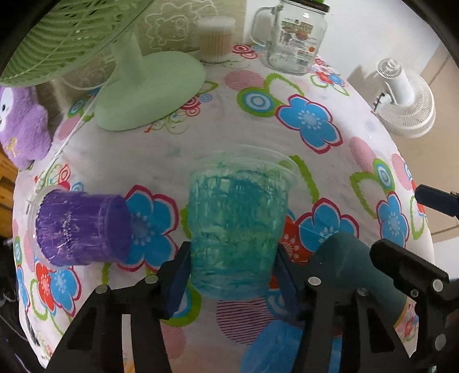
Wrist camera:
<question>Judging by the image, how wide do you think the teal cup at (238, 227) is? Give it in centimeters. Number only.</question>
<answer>5.8</answer>
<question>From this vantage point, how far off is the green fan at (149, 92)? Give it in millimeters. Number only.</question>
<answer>167</answer>
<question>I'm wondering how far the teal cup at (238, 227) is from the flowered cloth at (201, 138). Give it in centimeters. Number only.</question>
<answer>11.5</answer>
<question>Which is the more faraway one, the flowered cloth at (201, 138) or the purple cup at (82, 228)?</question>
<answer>flowered cloth</answer>
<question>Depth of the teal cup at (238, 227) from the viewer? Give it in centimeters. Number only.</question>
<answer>9.0</answer>
